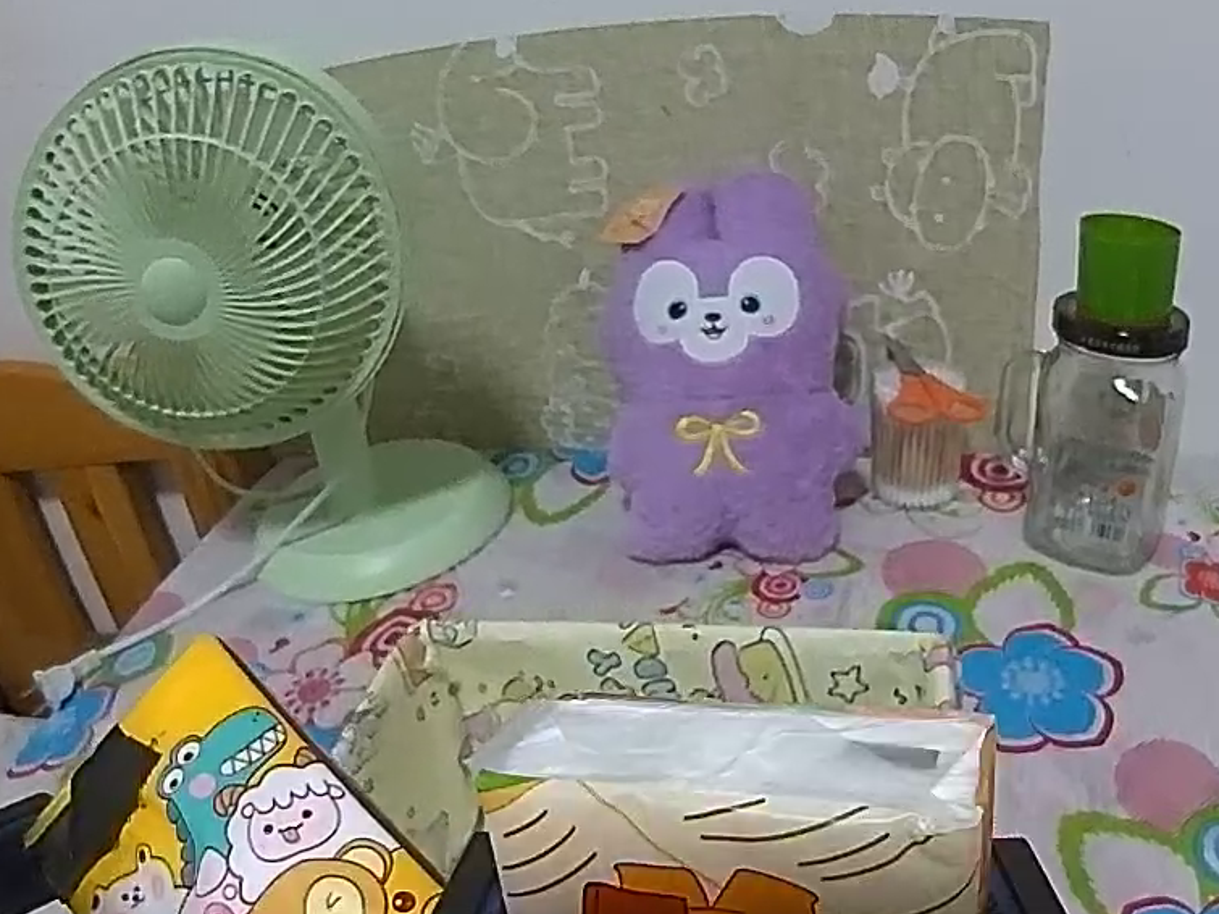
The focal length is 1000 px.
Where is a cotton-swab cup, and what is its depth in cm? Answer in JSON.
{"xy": [919, 435], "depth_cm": 55.6}
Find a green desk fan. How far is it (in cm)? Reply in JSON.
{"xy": [226, 312], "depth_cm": 39.9}
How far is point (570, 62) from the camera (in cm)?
52.5
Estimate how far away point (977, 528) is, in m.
0.56
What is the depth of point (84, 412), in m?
0.66
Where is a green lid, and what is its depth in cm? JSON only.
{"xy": [1131, 272], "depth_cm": 43.4}
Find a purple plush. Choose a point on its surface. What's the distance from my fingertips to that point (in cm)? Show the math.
Where the fingertips would meet: pixel (756, 881), depth: about 12.9 cm
Purple plush: pixel (730, 391), depth: about 51.3 cm
Ahead = object depth - fingertip depth = 51.3 - 12.9 = 38.4 cm
Right of the fingertips: about -1.0 cm
Down from the fingertips: about -14.9 cm
Straight-line distance = sqrt(ahead^2 + right^2 + down^2) = sqrt(38.4^2 + (-1.0)^2 + (-14.9)^2) = 41.2 cm
